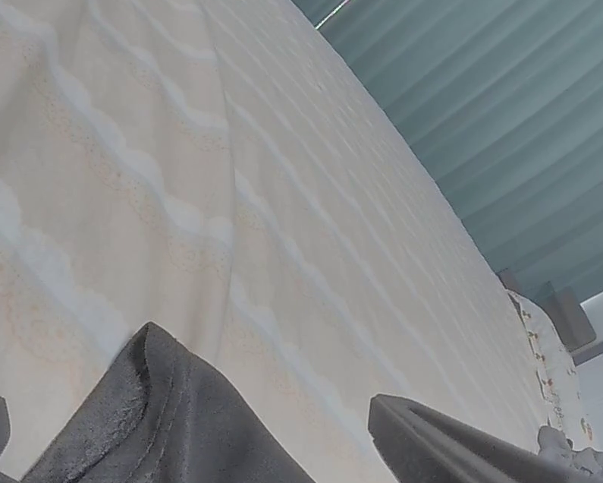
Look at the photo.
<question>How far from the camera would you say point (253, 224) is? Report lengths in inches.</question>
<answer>9.4</answer>
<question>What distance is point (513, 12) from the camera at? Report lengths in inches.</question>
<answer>49.5</answer>
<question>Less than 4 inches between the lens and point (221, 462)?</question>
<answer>No.</answer>
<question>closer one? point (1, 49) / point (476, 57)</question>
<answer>point (1, 49)</answer>
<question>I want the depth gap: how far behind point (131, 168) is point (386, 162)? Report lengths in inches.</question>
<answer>21.5</answer>
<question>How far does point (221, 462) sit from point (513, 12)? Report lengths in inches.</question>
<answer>64.6</answer>
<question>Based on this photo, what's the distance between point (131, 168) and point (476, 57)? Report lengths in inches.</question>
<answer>60.3</answer>
